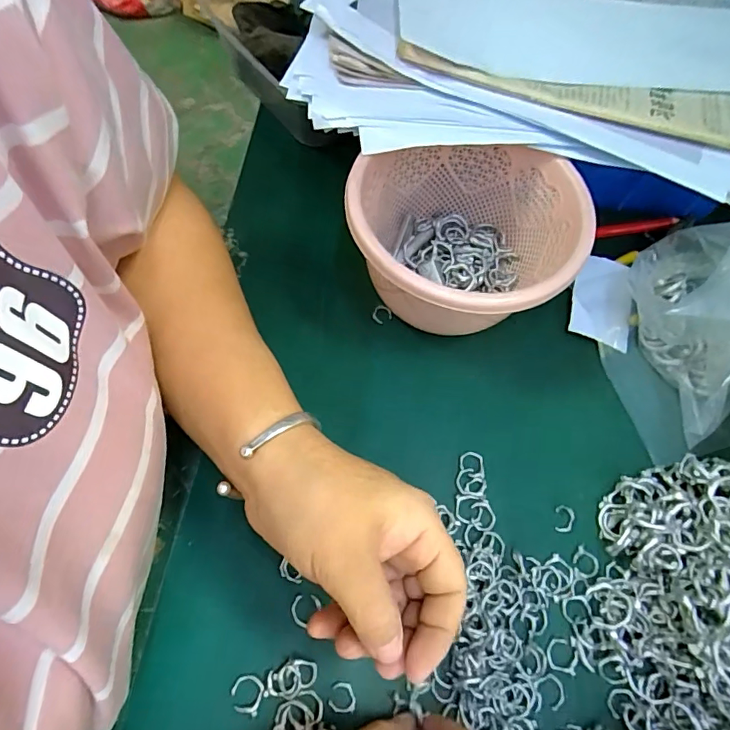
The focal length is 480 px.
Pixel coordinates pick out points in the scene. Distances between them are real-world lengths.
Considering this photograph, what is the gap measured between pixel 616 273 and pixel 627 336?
0.166 ft

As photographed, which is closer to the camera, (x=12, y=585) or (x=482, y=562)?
(x=12, y=585)

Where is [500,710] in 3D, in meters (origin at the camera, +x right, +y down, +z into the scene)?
(0.073, 0.185, 0.253)

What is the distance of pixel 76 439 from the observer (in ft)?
0.545

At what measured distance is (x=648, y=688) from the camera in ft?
0.868

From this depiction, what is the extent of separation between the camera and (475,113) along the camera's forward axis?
0.314m

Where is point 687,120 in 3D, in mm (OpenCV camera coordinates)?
(204, -154, 311)

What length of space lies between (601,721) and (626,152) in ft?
1.094

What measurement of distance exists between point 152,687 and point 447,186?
1.220 ft

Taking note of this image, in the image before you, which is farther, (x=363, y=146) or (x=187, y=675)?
(x=363, y=146)

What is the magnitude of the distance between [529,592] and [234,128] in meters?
1.673

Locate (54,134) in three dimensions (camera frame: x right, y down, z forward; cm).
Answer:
(-9.7, -7.2, 14.9)

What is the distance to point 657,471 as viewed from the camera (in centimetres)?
31.8

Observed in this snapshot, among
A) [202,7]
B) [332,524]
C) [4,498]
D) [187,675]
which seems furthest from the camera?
[202,7]

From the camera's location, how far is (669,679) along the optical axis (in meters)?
0.263

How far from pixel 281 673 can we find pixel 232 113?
1.701 m

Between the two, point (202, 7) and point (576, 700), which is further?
point (202, 7)

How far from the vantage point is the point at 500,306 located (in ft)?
0.872

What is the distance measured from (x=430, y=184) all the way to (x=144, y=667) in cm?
35.9

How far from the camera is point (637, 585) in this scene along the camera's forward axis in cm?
28.4

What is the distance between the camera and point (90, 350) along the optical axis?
0.176m

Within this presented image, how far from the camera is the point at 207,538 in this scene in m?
0.283

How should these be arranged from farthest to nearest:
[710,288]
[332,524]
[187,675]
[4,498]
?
[710,288] → [187,675] → [332,524] → [4,498]
